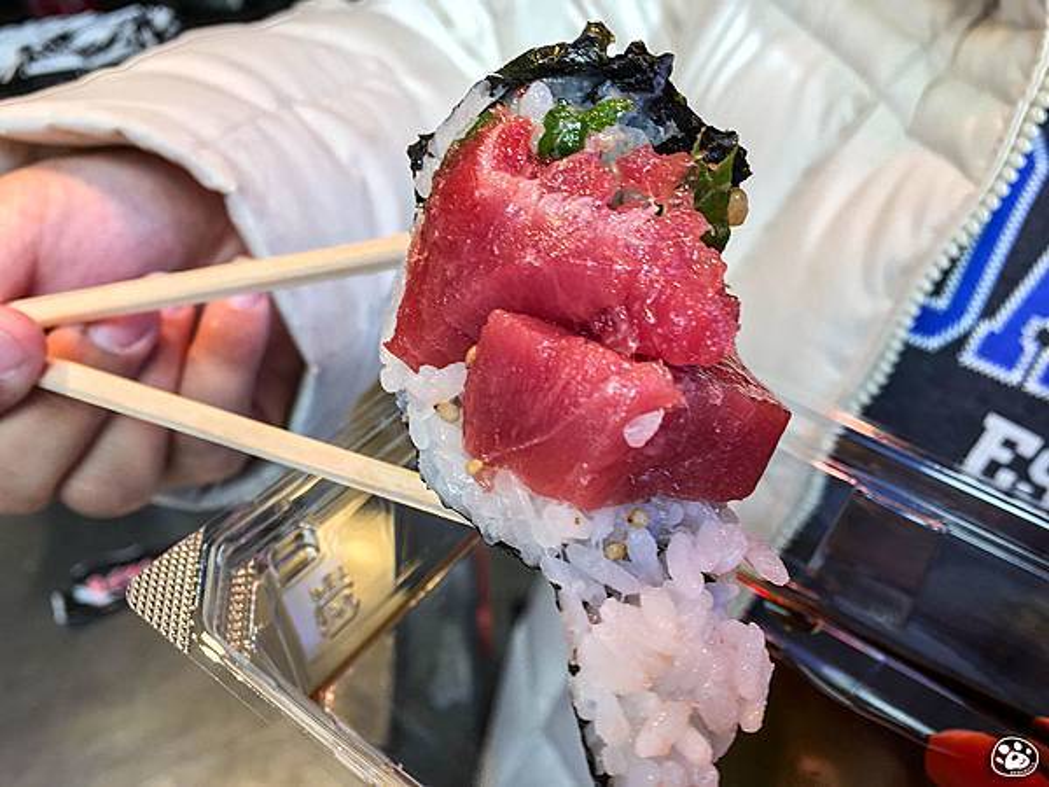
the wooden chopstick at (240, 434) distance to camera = 27 centimeters
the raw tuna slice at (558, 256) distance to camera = 21 centimeters
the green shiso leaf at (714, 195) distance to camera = 22 centimeters
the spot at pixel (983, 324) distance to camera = 32 centimeters
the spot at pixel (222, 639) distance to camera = 27 centimeters
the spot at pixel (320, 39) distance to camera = 37 centimeters
